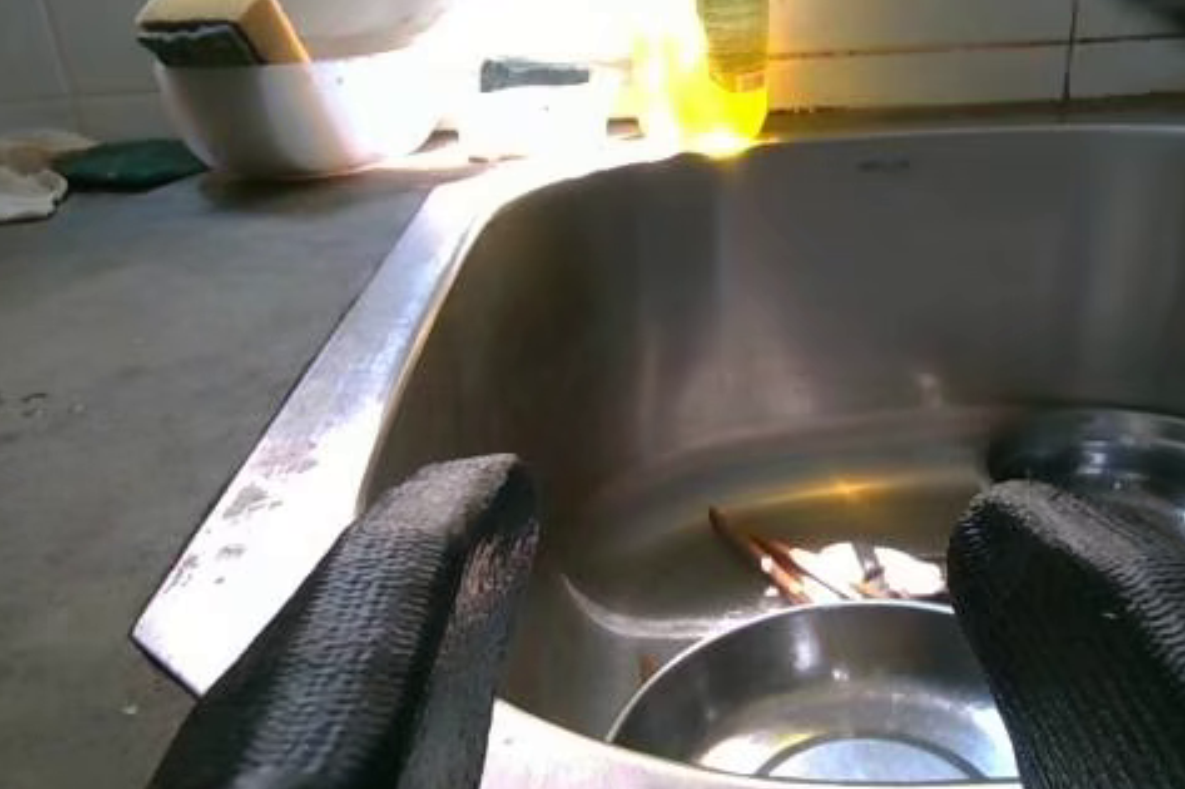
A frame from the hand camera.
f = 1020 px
In the real world, how wide is the white bowl located at (326,113)? [inches] Leave out the unit.
2.0
I'd like the real length of the white bowl located at (326,113), please. [inches] Leave out the unit.
5.3
Give the depth of the white bowl located at (326,113) relative to the camera. [inches] Leave out the unit.
18.9
